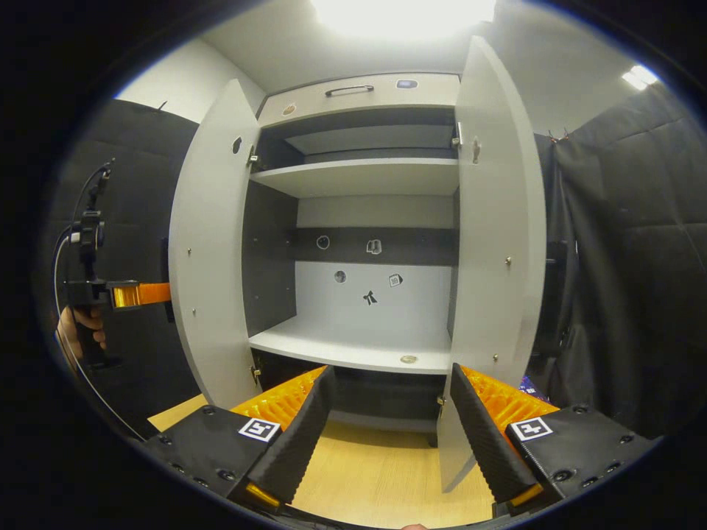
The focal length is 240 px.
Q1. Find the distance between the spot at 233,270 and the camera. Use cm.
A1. 49.7 cm

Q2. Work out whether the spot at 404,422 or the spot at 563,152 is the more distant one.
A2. the spot at 563,152

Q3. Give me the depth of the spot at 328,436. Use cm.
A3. 47.4 cm

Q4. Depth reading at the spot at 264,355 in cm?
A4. 55.9 cm

